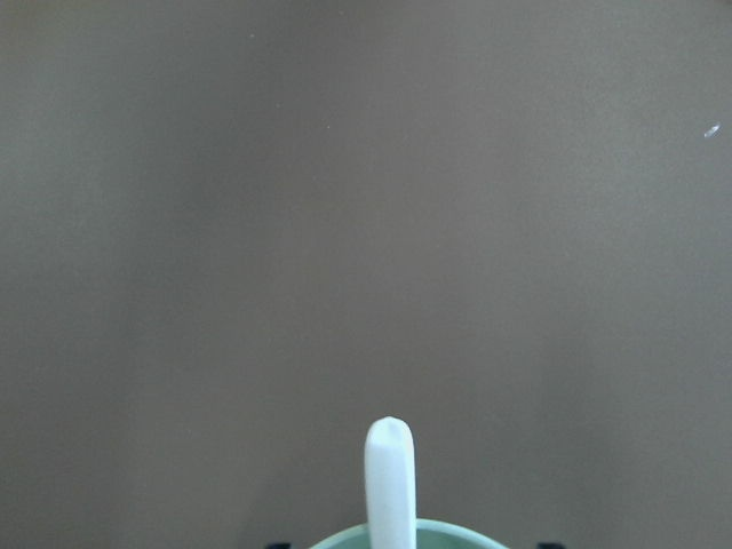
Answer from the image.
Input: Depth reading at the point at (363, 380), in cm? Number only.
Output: 26.0
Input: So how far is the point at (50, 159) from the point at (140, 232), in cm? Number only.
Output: 9.4
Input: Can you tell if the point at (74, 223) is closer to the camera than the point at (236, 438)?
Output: no
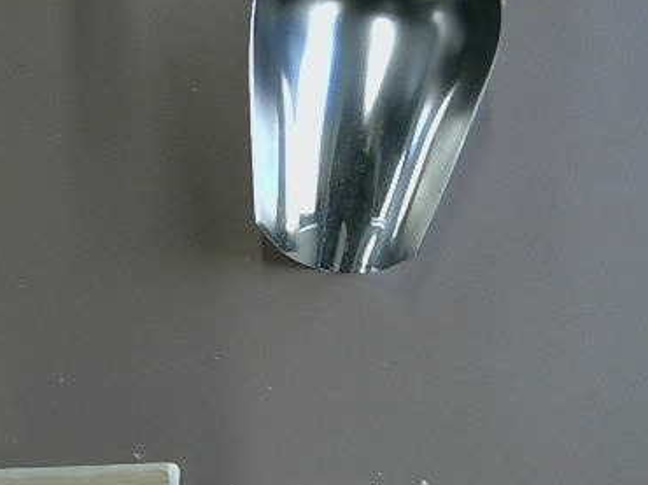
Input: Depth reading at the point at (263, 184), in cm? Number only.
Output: 33.0
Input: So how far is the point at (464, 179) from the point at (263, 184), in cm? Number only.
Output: 8.9
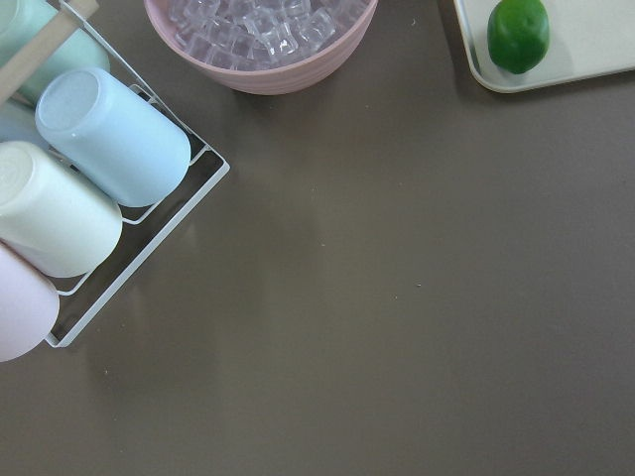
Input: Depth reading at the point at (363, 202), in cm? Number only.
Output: 41.7
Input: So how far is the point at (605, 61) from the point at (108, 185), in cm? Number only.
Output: 43.5
